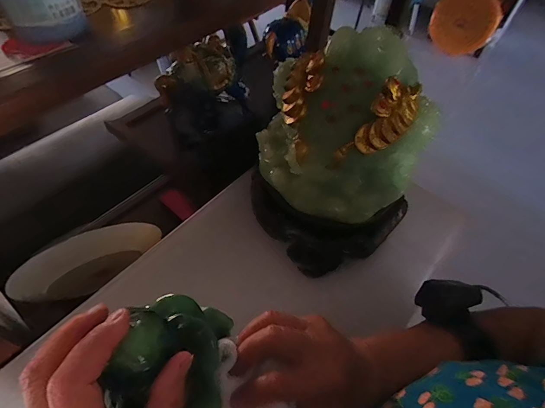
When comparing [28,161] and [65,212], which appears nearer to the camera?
[28,161]

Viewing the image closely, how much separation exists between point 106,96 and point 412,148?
1.498 meters

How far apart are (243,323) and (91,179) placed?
1074mm

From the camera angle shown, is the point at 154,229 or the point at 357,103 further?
the point at 154,229

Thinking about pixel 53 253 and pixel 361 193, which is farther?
pixel 53 253

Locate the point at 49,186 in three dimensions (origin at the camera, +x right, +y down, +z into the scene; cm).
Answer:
(-82.8, -6.5, 125.8)

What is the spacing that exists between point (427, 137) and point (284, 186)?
0.175 meters

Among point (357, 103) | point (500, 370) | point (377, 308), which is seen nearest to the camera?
point (500, 370)

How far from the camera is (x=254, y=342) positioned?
0.869ft

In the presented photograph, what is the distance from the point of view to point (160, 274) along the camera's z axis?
1.667 ft

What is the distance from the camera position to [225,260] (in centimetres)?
52.1

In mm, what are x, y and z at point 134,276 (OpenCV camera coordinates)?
(-204, 108, 500)

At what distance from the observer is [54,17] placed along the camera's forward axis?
0.301 meters

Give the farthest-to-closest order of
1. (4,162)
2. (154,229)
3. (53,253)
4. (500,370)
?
1. (4,162)
2. (154,229)
3. (53,253)
4. (500,370)

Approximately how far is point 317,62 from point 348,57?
4.1 cm

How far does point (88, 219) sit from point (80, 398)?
1379mm

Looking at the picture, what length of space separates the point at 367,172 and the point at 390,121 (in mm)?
67

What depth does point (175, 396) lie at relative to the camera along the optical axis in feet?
0.612

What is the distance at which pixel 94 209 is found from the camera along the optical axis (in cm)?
137.3

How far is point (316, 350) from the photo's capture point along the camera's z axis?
25.9 cm

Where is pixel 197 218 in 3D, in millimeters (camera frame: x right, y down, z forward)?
(-117, 23, 526)

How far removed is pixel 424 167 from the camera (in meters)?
1.393

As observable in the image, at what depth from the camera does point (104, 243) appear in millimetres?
588
